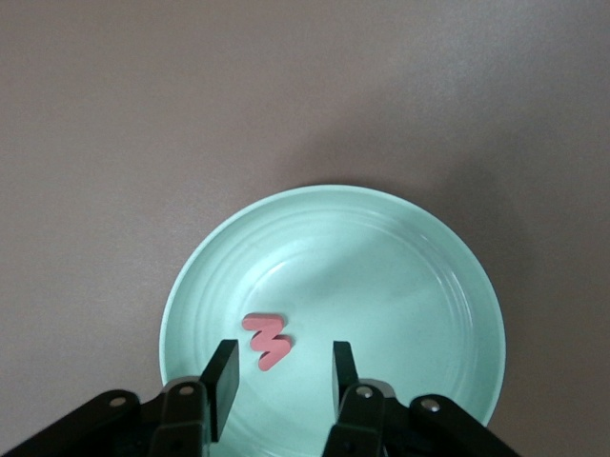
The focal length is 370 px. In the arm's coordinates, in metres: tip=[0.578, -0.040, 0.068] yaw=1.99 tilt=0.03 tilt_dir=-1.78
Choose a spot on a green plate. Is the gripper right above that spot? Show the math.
Green plate: pixel (358, 267)
Going straight down, the gripper lands at: (294, 322)
Gap right in the picture: about 0.041 m
Gap up in the picture: about 0.035 m
Picture right, in the arm's axes = (cos(yaw), sin(yaw)) = (cos(1.99), sin(1.99)) = (-0.407, 0.913)
Picture up, in the arm's axes = (-sin(yaw), cos(yaw)) = (-0.913, -0.407)
Move = gap right * picture right + gap up * picture up = 0.041 * (-0.407, 0.913) + 0.035 * (-0.913, -0.407) = (-0.049, 0.023) m
Target = tip + move = (0.578, -0.040) + (-0.049, 0.023) = (0.529, -0.017) m
Distance to move = sqrt((-0.049)^2 + 0.023^2) = 0.054 m
Lined up (within 0.02 m)? 0.054 >= 0.02, so no
